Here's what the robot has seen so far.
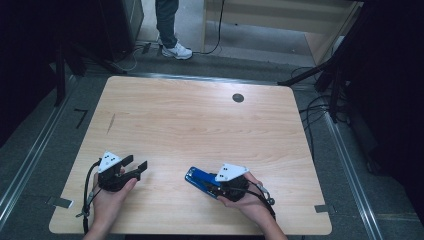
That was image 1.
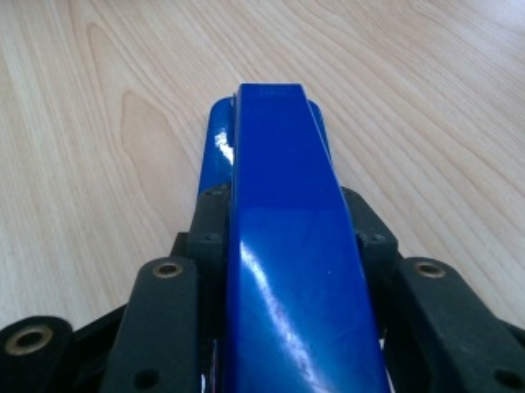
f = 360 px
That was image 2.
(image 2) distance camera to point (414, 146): 16cm
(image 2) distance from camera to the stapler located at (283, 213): 8cm
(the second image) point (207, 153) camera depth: 14cm
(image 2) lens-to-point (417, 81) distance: 19cm
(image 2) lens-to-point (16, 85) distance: 17cm
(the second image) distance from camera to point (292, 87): 13cm
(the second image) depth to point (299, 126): 10cm
